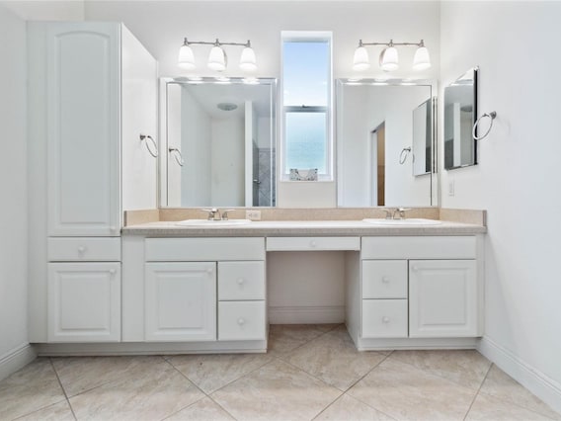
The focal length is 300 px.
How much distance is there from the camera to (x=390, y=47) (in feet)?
7.03

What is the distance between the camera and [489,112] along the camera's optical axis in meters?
1.65

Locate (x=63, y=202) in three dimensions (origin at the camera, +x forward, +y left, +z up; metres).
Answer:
(1.70, 1.19, 0.05)

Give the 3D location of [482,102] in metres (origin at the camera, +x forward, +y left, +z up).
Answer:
(1.71, -1.17, 0.63)

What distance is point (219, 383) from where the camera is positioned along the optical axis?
1485 mm

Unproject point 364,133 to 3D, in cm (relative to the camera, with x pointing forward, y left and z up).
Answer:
(222, -63, 57)

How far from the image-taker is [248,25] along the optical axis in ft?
7.29

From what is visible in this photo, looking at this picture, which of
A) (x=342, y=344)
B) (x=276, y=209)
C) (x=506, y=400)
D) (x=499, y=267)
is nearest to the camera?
(x=506, y=400)

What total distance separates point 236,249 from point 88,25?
4.80 ft

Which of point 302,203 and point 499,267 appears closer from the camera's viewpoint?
point 499,267

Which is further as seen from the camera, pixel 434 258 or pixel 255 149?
pixel 255 149

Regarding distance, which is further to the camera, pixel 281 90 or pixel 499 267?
pixel 281 90

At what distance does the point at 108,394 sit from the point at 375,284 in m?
1.44

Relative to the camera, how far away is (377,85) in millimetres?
2224

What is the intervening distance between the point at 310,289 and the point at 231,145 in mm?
1220

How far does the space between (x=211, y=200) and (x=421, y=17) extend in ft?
6.76

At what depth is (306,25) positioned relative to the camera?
2.21m

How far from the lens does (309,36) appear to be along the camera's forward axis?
2.23 m

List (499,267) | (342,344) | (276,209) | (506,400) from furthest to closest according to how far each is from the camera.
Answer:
(276,209) > (342,344) > (499,267) > (506,400)

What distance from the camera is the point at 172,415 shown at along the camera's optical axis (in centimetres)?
128

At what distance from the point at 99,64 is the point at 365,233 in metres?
1.74

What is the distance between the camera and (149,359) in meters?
1.74

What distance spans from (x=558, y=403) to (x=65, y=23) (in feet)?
9.78
